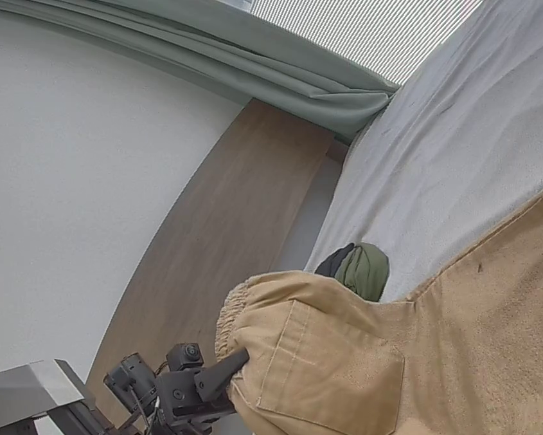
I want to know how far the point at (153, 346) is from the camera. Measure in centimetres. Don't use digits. Ninety-four centimetres.
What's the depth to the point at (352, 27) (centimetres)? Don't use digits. One hundred twenty centimetres.
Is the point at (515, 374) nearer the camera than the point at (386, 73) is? Yes.
